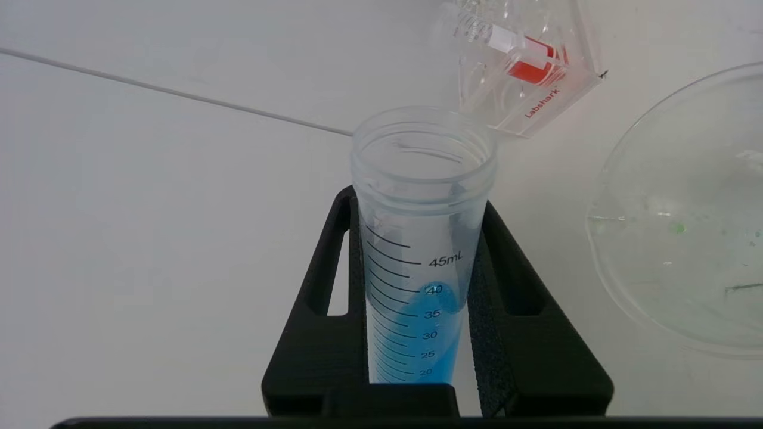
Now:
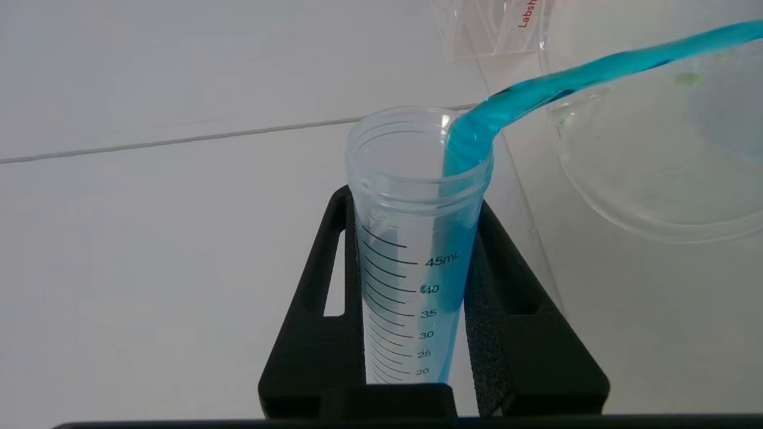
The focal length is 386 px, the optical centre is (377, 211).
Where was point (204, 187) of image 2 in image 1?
[178, 146]
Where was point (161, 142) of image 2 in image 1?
[143, 84]
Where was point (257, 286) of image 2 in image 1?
[209, 264]
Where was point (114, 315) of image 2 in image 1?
[33, 252]
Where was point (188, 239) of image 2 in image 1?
[145, 195]
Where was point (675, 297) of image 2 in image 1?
hidden
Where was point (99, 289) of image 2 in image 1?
[22, 218]
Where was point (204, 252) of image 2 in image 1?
[160, 213]
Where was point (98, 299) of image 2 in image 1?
[17, 229]
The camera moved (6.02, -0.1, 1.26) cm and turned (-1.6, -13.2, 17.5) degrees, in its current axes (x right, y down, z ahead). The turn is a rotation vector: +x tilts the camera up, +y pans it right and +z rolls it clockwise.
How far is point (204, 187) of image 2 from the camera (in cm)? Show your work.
Same point in image 1: (178, 146)
Lens distortion: small
With the camera's turn undone = (178, 146) rotated by (1.6, 13.2, -17.5) degrees = (268, 186)
Parallax in x = 268 - 204 = 64 px
Pixels from centre = 268 - 377 = -109 px
Depth = (focal length * move right - pixels from centre * move ahead) / parallax = (386 * 6.02 - (-109) * 1.26) / 64 = (2323.72 - (-137.34)) / 64 = 2461.06 / 64 = 38.5 cm
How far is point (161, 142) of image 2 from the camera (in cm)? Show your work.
Same point in image 1: (143, 84)
Lens distortion: small
With the camera's turn undone = (143, 84) rotated by (1.6, 13.2, -17.5) degrees = (224, 143)
Parallax in x = 224 - 161 = 63 px
Pixels from centre = 224 - 377 = -153 px
Depth = (focal length * move right - pixels from centre * move ahead) / parallax = (386 * 6.02 - (-153) * 1.26) / 63 = (2323.72 - (-192.78)) / 63 = 2516.5 / 63 = 39.9 cm
